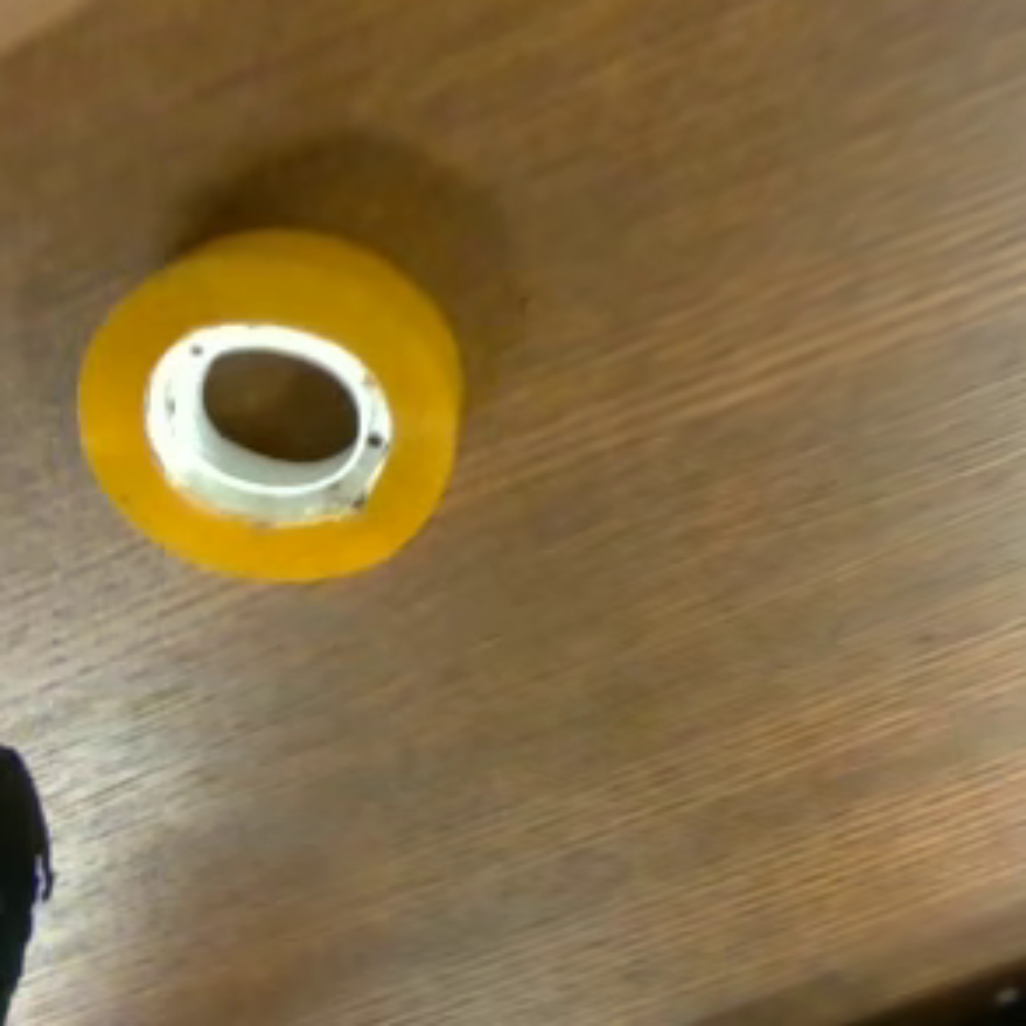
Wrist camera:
Any idea how wide the tape roll is, in mm?
Answer:
About 57 millimeters, judging by the image.
